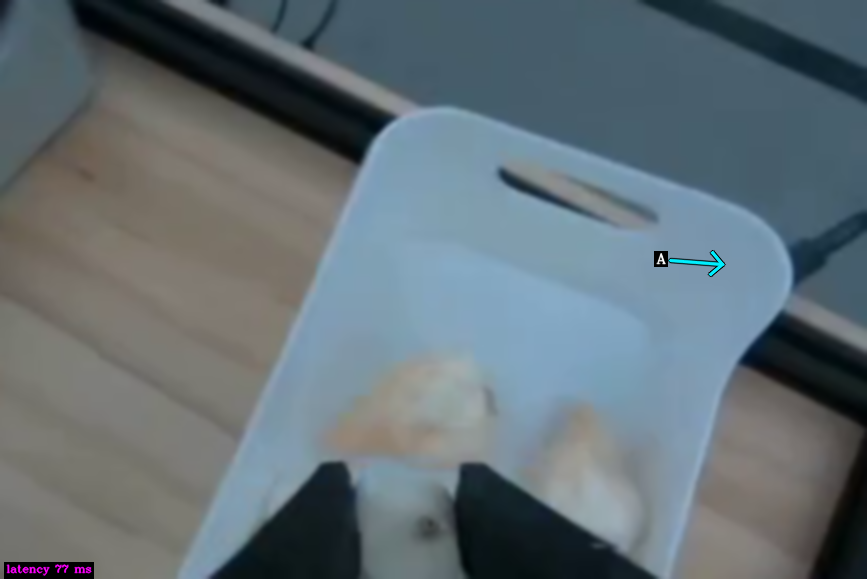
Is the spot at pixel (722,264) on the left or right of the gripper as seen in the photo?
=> Right
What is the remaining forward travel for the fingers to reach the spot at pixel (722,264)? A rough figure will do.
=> Around 13cm
